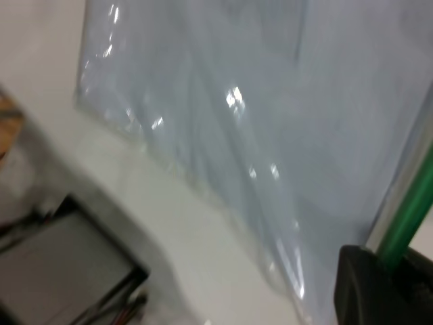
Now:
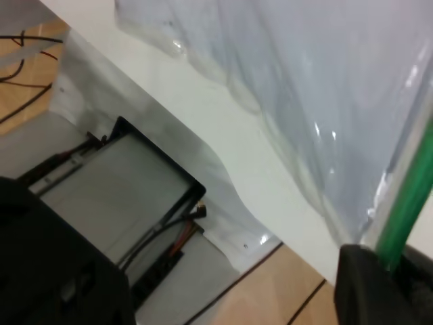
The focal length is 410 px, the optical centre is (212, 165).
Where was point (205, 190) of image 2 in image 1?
[148, 274]
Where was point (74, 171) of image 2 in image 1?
[12, 246]
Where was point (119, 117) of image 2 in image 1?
[69, 193]
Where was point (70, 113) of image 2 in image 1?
[18, 185]
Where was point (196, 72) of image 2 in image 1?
[147, 169]
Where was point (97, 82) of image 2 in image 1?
[51, 159]
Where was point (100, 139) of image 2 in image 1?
[44, 214]
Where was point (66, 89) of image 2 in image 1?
[18, 161]
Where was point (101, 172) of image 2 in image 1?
[41, 249]
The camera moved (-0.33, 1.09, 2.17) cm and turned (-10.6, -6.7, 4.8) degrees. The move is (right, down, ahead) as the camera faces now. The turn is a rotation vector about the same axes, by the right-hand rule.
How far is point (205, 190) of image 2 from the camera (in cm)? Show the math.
Same point in image 1: (148, 274)
Lens distortion: small
With the camera's turn undone = (148, 274) rotated by (10.6, 6.7, -4.8) degrees = (204, 198)
Disparity in y = 198 - 190 = 8 px, too small to triangulate
Estimated depth: about 55.0 cm
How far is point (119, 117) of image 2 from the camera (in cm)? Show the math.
Same point in image 1: (69, 193)
Lens distortion: small
With the camera's turn undone = (69, 193) rotated by (10.6, 6.7, -4.8) degrees = (120, 127)
Disparity in y = 127 - 117 = 10 px
Pixels from centre = 127 - 165 = -38 px
Depth = (focal length * move down - pixels from centre * move ahead) / disparity = (410 * 1.09 - (-38) * 2.17) / 10 = (446.9 - (-82.46)) / 10 = 529.36 / 10 = 52.9 cm
